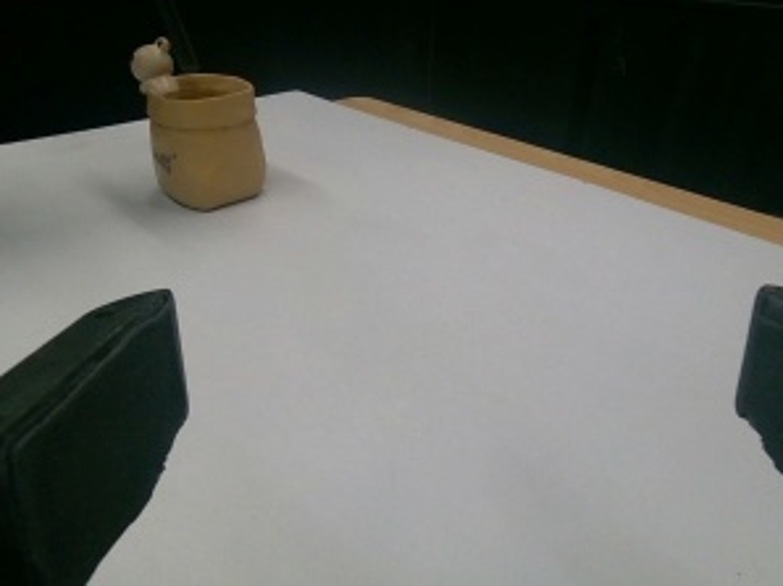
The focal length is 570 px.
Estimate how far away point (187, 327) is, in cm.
28.6
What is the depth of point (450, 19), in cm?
154.2
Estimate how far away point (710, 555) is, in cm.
18.4
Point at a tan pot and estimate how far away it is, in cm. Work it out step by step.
Pixel: (206, 143)
Edges: (152, 148), (259, 133)
Apparent size = sqrt((259 - 152)**2 + (148 - 133)**2) = 108 px
Physical size ~ 7.3 cm
Depth = focal length * physical size / apparent size = 570 * 7.3 / 108 = 38.5 cm
